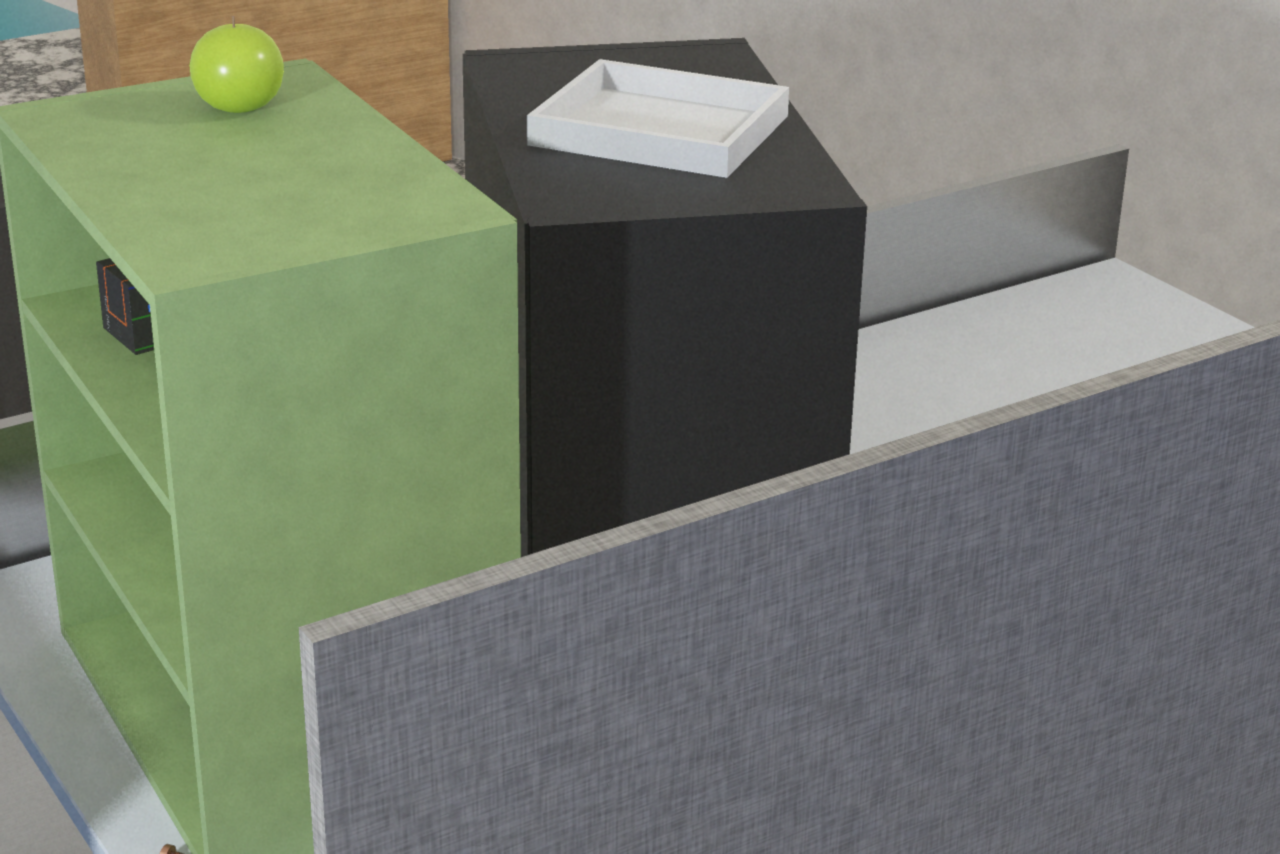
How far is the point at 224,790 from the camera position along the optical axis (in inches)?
73.50

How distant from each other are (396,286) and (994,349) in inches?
51.71

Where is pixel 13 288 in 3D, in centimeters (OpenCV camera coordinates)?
(-101.4, -22.4, 354.3)

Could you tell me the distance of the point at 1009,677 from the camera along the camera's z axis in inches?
67.06

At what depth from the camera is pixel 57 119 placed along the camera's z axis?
1960 millimetres

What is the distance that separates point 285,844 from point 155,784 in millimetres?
168

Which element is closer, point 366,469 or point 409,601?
point 409,601

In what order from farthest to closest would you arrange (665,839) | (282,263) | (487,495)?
(487,495), (282,263), (665,839)

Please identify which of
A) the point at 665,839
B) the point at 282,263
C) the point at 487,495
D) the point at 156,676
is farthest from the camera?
the point at 156,676

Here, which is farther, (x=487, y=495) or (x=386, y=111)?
(x=386, y=111)

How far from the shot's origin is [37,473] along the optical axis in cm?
235.1

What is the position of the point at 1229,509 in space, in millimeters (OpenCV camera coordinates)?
(477, 67, 1771)

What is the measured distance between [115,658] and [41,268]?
405 mm

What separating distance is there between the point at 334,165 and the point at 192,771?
1.925ft

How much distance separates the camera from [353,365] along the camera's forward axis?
1.75m

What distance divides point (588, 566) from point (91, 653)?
953mm

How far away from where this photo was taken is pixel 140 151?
1.90 meters

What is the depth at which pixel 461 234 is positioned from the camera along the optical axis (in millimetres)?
1748

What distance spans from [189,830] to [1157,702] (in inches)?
33.64

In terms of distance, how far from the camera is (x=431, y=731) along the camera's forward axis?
4.578ft

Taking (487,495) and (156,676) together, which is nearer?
(487,495)

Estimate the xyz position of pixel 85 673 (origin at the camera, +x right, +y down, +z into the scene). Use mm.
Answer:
(-555, 247, 2192)

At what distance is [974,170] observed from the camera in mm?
4422
